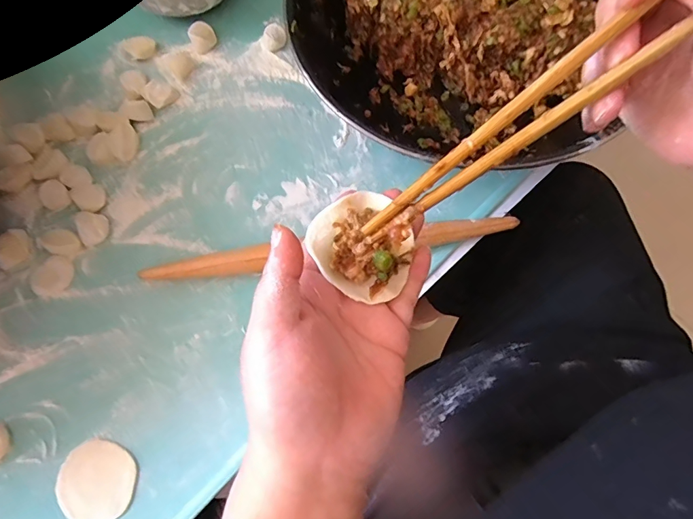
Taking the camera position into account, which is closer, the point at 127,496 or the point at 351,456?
the point at 351,456

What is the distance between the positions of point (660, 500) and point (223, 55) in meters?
0.485

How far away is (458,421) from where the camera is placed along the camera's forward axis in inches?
11.49

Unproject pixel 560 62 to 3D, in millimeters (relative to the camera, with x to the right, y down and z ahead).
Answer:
(90, -83, 183)

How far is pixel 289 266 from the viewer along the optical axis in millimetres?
193

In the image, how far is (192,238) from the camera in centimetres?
39.6

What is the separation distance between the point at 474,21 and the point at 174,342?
0.383 m

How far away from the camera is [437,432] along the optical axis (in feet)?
0.962

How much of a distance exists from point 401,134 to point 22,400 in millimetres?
400

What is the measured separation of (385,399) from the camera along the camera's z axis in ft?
0.661

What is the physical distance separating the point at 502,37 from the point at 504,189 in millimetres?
134

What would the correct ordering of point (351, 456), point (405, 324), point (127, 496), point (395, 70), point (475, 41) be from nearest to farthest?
point (351, 456), point (405, 324), point (127, 496), point (475, 41), point (395, 70)

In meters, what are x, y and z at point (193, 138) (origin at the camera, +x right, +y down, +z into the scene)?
(-0.149, -0.118, 0.424)

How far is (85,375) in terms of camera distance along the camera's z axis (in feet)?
1.200

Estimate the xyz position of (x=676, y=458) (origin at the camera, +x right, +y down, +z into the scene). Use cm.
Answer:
(12.3, 7.4, 16.2)

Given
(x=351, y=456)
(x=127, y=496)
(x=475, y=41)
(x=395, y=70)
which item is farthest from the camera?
(x=395, y=70)

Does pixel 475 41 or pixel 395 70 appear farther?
pixel 395 70

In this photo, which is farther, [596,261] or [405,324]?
[596,261]

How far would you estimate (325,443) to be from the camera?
17.8 cm

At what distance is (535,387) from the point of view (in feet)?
0.975

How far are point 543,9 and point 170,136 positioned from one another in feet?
1.168

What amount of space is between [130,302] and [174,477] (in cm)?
14.9

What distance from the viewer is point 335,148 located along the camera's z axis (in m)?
0.421
